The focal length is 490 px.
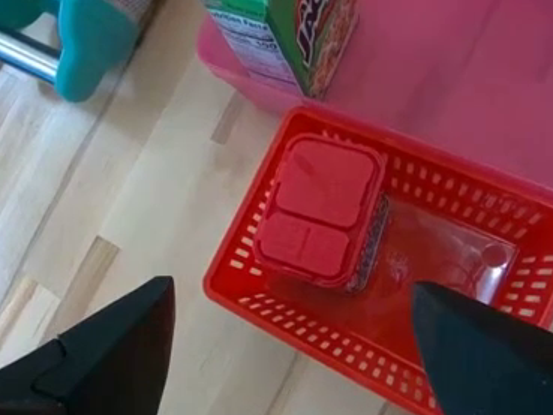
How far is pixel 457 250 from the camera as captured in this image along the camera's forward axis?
0.915ft

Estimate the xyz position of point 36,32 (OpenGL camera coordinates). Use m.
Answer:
(-0.197, 0.144, -0.387)

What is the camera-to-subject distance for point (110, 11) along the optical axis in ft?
1.033

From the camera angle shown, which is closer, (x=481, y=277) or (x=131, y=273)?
(x=481, y=277)

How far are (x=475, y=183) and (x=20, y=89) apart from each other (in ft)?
1.146

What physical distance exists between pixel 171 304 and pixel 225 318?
8.13 inches

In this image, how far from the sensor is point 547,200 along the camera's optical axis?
21.9cm

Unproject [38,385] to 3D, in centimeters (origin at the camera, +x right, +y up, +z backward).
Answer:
(-3.0, -2.3, -5.9)

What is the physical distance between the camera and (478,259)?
275 millimetres

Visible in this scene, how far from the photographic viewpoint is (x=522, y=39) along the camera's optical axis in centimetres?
29.8

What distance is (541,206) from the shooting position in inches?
8.75

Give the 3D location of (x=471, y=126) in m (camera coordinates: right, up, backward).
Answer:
(0.115, 0.048, -0.294)

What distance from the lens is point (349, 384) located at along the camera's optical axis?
0.279 metres

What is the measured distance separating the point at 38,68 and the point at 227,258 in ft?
0.654

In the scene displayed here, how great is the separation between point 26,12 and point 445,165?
334mm

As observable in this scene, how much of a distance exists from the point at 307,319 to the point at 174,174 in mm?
137

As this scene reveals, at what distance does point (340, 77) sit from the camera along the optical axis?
1.052 feet

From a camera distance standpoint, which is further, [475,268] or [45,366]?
[475,268]

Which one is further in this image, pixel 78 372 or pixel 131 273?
pixel 131 273

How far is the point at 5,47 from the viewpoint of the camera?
336 millimetres

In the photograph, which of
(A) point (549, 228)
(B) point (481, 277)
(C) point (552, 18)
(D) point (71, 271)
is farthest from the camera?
(D) point (71, 271)

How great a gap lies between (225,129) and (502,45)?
0.180 meters

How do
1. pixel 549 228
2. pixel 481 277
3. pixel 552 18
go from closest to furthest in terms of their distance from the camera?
1. pixel 549 228
2. pixel 481 277
3. pixel 552 18
